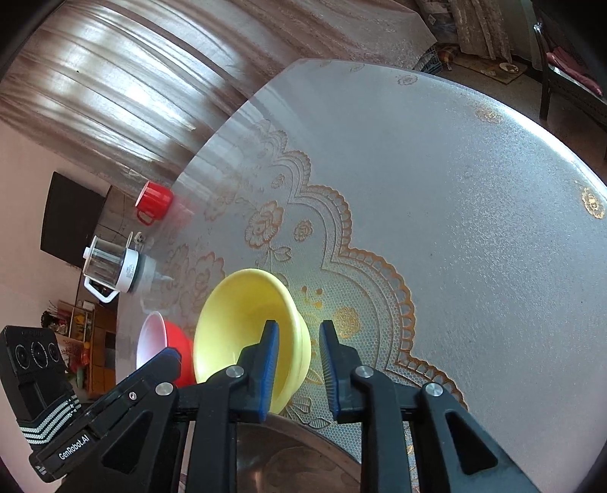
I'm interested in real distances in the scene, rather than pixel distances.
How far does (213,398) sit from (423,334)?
4.70 inches

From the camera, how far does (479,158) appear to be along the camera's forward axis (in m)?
0.13

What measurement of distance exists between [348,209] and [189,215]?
341mm

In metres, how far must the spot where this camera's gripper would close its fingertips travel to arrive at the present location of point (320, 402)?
0.07

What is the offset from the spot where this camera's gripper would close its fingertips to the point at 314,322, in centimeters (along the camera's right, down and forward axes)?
(1.1, 0.7, 4.3)

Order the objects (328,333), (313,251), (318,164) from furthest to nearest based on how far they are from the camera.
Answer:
1. (318,164)
2. (313,251)
3. (328,333)

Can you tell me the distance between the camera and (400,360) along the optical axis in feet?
0.41

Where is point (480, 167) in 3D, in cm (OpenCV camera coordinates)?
(13.8, -7.4, 12.5)

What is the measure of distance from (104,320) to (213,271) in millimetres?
3006

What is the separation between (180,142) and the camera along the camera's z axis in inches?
52.91

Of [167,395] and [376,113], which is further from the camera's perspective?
[376,113]

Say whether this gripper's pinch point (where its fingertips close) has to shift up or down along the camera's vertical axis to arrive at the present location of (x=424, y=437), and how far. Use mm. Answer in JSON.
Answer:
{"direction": "down", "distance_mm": 20}

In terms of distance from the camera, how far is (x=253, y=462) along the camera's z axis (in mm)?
132

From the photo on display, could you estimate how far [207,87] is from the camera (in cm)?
112.8

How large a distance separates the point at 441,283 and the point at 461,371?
0.185 ft

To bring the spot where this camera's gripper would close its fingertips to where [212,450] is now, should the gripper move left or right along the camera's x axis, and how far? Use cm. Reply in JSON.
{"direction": "left", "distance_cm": 2.3}

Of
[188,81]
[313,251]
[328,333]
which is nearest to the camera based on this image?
[328,333]

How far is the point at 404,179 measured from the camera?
0.17 metres

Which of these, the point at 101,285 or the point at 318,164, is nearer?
the point at 318,164

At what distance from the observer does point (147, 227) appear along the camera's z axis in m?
0.65

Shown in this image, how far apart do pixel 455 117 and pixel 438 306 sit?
176mm

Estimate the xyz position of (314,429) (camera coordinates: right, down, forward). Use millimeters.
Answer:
(12, 119, 138)

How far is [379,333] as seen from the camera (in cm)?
14.0

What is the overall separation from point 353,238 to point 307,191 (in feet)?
0.26

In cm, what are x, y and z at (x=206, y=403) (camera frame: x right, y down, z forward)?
(-2.9, 4.4, 6.1)

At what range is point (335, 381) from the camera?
77 mm
